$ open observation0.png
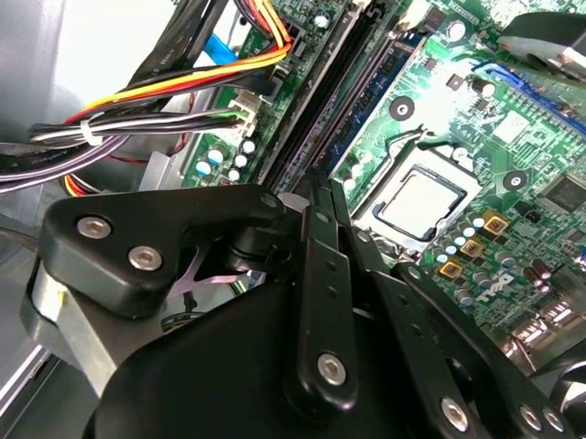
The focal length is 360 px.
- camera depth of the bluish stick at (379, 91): 17.0 cm
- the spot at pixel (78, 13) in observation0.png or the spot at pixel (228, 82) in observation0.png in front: the spot at pixel (228, 82) in observation0.png
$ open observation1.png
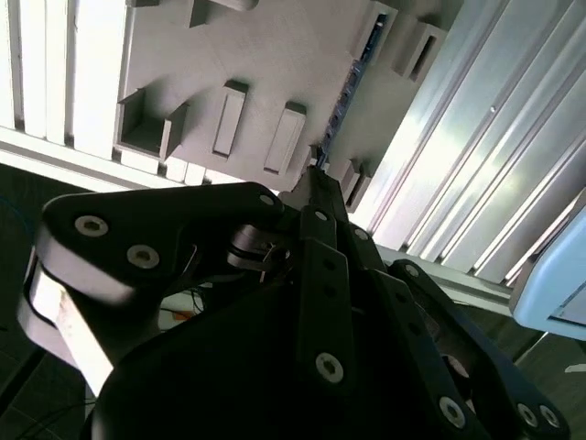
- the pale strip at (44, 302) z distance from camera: 8.0 cm
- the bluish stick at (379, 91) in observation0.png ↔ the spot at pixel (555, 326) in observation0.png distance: 19.6 cm
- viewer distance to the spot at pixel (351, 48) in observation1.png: 25.2 cm
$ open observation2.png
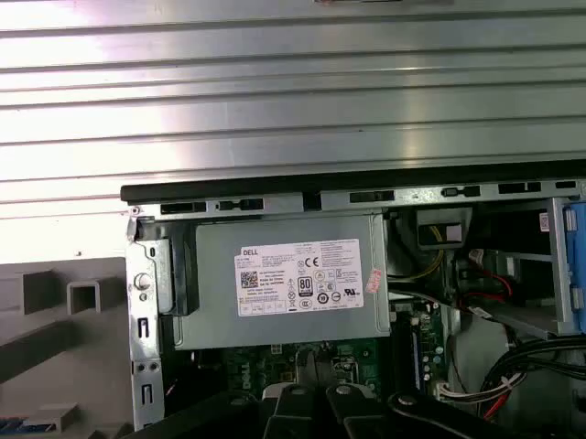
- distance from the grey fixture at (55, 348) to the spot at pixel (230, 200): 27.1 cm
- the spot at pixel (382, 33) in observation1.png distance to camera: 22.6 cm
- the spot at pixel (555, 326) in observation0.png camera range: 23.4 cm
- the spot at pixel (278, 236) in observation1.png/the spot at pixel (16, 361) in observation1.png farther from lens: the spot at pixel (16, 361) in observation1.png
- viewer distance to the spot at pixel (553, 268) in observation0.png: 22.0 cm
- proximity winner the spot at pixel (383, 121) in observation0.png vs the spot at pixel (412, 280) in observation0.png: the spot at pixel (412, 280) in observation0.png
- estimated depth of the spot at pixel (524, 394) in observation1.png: 8.8 cm
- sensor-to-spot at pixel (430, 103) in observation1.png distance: 28.0 cm
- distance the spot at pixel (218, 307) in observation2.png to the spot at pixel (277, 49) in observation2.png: 29.3 cm
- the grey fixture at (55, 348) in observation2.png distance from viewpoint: 34.9 cm
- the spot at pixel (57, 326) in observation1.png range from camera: 8.1 cm
